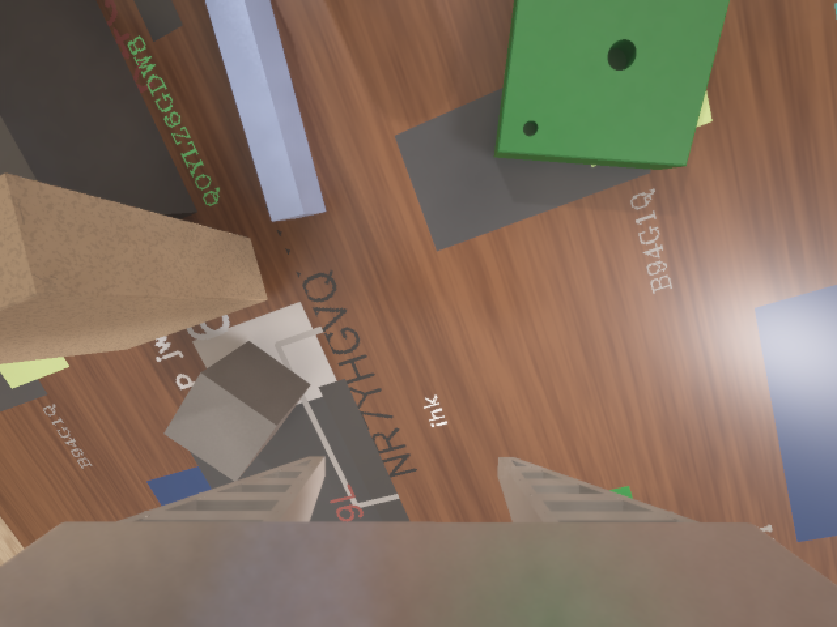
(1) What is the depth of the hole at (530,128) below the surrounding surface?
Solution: 0.5cm
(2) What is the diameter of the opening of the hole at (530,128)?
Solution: 0.5cm
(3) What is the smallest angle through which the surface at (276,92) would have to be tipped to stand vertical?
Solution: 1°
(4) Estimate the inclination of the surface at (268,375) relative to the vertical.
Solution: 0°
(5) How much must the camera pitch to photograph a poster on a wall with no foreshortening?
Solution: 72°
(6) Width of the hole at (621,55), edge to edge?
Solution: 0.9cm
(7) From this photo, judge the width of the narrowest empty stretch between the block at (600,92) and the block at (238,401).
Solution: 13.5cm
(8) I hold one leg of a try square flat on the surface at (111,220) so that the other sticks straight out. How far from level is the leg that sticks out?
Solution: 0°
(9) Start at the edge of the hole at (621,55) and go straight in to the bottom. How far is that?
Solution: 0.9cm
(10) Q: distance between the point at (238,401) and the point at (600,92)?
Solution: 17.5cm
